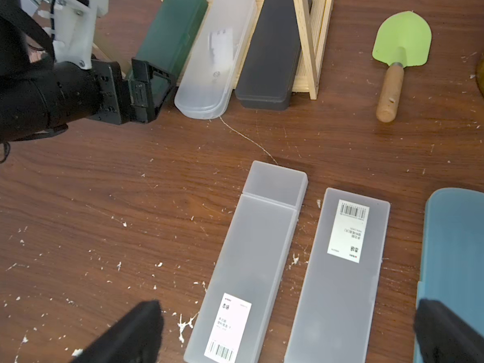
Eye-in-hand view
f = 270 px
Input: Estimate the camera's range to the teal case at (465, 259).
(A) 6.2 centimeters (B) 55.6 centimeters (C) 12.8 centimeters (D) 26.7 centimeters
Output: (D) 26.7 centimeters
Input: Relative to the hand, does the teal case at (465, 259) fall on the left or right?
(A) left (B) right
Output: (B) right
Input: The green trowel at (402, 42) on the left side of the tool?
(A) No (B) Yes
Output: (A) No
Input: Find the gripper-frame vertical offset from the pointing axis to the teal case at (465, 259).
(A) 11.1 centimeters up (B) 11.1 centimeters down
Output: (B) 11.1 centimeters down
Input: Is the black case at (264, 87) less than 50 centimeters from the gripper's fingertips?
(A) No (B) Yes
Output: (B) Yes
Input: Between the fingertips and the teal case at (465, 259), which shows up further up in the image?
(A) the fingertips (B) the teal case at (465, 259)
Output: (B) the teal case at (465, 259)
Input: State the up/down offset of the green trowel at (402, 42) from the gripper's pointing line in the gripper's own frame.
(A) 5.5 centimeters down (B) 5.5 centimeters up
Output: (B) 5.5 centimeters up
